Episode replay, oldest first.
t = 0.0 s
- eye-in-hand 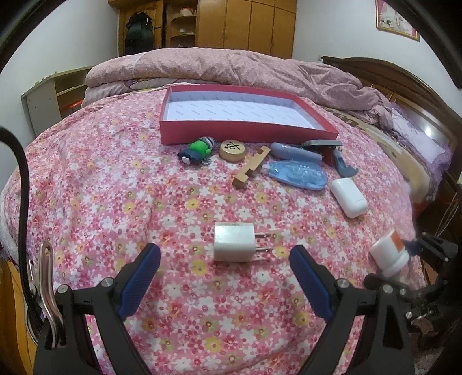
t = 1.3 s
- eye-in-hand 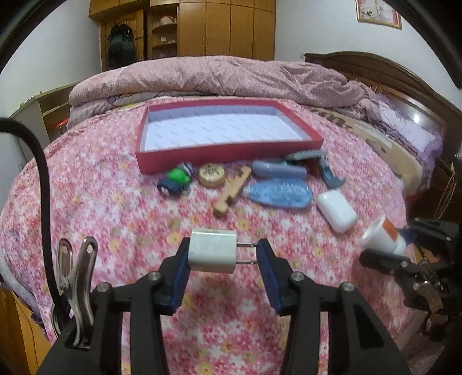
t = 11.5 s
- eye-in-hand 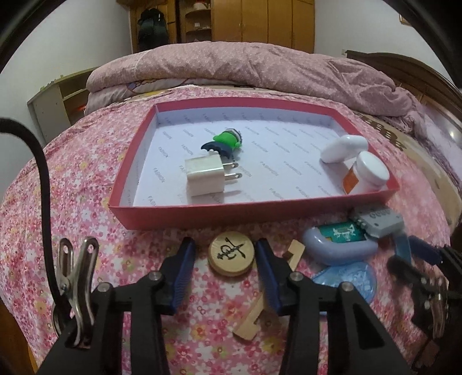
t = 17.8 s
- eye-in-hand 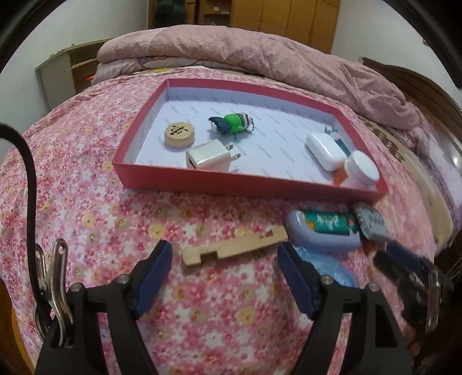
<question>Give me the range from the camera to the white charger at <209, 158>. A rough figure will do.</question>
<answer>13 centimeters</answer>
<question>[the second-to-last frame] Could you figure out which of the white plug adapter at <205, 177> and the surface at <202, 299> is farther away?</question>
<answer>the white plug adapter at <205, 177></answer>
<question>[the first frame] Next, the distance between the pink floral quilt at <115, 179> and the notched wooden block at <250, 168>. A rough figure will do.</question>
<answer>15 centimeters</answer>
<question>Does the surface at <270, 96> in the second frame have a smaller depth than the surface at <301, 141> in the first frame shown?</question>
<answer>nope</answer>
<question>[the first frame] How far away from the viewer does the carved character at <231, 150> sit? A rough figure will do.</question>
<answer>20 centimeters</answer>
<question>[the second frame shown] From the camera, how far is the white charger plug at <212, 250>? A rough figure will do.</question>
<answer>10 centimeters</answer>
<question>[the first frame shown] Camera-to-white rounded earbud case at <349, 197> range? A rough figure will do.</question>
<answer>17 centimeters</answer>
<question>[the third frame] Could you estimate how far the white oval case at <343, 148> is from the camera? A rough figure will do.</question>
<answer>14 centimeters</answer>
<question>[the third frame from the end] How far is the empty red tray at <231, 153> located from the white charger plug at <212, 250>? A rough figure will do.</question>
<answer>15 centimeters</answer>
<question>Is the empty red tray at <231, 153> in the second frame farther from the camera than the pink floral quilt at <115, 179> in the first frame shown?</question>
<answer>yep</answer>
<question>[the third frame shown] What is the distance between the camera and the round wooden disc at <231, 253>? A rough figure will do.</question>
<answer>11 centimeters</answer>
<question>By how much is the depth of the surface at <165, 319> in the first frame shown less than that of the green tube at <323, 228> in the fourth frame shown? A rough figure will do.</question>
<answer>3 centimeters</answer>
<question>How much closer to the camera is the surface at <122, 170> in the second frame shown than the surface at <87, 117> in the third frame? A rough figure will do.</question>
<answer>10 centimeters</answer>
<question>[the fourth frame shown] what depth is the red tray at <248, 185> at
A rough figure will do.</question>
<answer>13 centimeters</answer>
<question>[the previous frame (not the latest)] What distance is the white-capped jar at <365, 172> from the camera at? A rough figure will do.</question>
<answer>12 centimeters</answer>
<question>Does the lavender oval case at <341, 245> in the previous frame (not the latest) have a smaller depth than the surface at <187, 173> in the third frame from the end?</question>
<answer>yep</answer>
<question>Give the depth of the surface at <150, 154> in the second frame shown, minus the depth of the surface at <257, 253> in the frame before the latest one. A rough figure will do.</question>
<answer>7 centimeters</answer>
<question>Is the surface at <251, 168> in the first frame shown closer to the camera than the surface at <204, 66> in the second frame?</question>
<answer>yep</answer>
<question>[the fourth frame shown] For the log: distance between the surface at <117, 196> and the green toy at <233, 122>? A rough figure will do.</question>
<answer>13 centimeters</answer>
